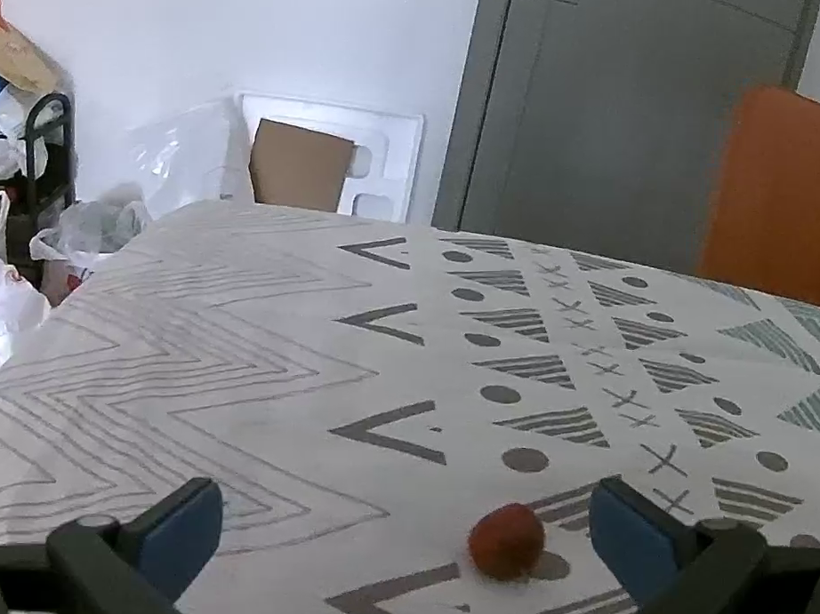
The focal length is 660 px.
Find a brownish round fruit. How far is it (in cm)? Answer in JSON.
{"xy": [506, 541], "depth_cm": 20.6}
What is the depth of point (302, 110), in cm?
157.0
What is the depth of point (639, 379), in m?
0.33
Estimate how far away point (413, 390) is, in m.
0.29
